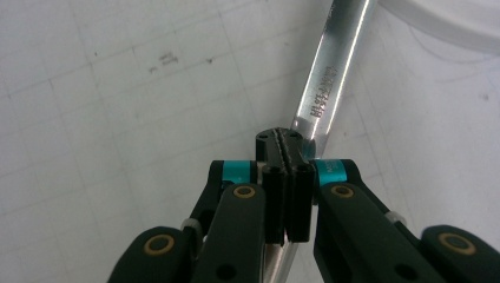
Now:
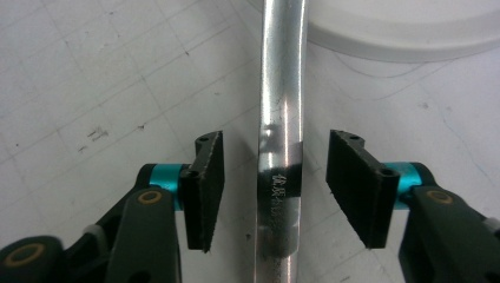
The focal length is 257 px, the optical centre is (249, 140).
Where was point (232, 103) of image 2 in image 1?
[299, 55]
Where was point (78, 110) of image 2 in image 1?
[154, 32]
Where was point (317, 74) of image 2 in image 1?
[387, 45]
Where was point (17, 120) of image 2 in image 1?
[98, 31]
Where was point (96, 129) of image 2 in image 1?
[167, 53]
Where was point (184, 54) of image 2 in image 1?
[263, 0]
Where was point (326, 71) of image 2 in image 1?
[396, 43]
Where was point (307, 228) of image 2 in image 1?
hidden
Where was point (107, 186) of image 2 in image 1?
[169, 108]
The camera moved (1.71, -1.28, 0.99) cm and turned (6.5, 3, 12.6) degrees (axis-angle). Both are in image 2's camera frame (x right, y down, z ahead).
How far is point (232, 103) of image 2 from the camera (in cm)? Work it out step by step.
In image 1: (299, 55)
Lens distortion: small
Corrected for the turn = (299, 55) rotated by (-6.5, -3, -12.6) degrees = (268, 80)
Disparity in x = 268 - 232 = 36 px
Pixels from centre = 268 - 249 = 19 px
Depth = (focal length × move right - pixels from centre × move ahead) / disparity = (257 × 1.71 - 19 × 0.99) / 36 = (439.47 - 18.81) / 36 = 420.66 / 36 = 11.7 cm
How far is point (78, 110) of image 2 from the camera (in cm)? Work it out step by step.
In image 1: (154, 32)
Lens distortion: small
Corrected for the turn = (154, 32) rotated by (-6.5, -3, -12.6) degrees = (124, 87)
Disparity in x = 124 - 78 = 46 px
Pixels from centre = 124 - 249 = -125 px
Depth = (focal length × move right - pixels from centre × move ahead) / disparity = (257 × 1.71 - (-125) × 0.99) / 46 = (439.47 - (-123.75)) / 46 = 563.22 / 46 = 12.2 cm
